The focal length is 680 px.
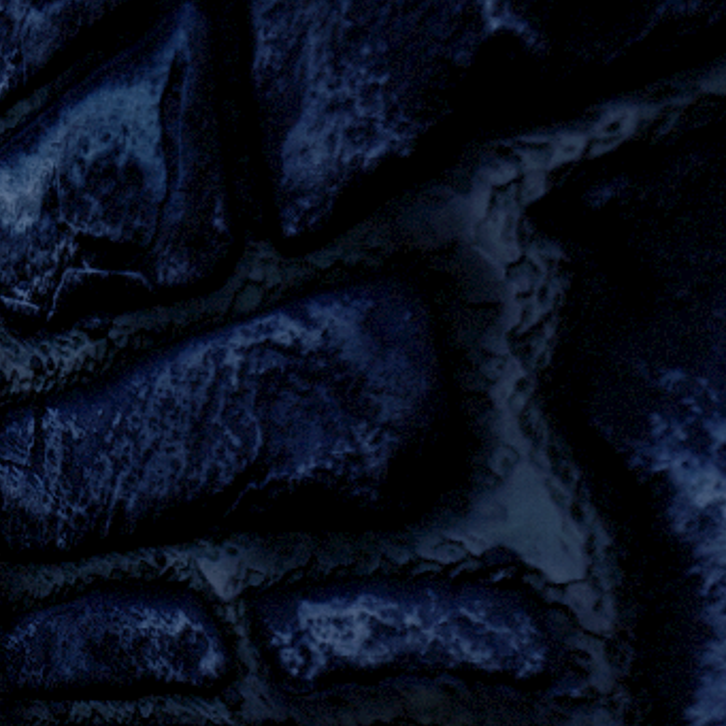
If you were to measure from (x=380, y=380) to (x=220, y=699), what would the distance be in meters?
0.43

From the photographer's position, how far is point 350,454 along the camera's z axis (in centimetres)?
65

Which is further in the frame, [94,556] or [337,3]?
[94,556]

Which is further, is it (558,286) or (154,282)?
(154,282)

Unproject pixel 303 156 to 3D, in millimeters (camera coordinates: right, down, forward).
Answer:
(-61, -188, 651)

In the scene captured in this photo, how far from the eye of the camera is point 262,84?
67 cm

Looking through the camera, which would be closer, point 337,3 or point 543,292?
point 543,292

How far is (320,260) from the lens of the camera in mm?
650

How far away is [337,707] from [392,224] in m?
0.48

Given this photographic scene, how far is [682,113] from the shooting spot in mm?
517

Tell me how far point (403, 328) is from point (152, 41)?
1.36 ft

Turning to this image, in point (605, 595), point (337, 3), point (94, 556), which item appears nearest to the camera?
point (605, 595)

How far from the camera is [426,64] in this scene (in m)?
0.59

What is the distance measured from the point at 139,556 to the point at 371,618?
317 millimetres

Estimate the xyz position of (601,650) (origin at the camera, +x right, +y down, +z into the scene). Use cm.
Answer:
(19, 23, 56)

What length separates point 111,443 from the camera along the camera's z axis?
80cm

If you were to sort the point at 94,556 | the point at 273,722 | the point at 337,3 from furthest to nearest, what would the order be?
the point at 94,556 → the point at 273,722 → the point at 337,3

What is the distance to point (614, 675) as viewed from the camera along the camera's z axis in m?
0.55

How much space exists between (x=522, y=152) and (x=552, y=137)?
0.02 m

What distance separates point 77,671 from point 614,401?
0.77 metres

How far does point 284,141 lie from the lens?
0.66 meters

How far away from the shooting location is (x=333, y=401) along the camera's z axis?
653 mm

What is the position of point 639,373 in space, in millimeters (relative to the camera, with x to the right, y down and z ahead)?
(198, 11, 535)
